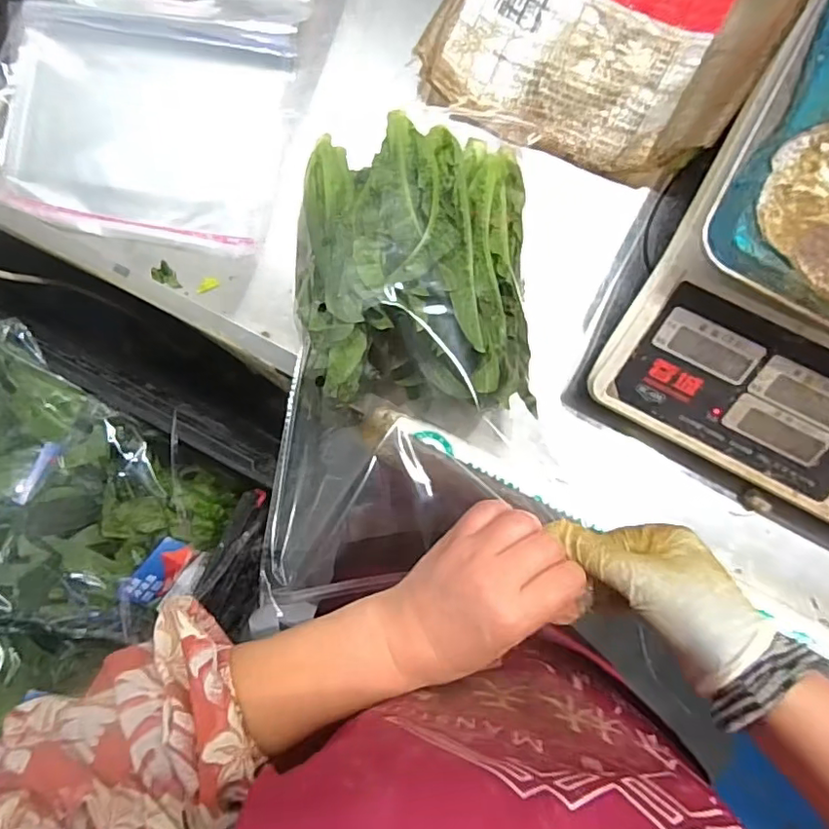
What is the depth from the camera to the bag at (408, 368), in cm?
39.8
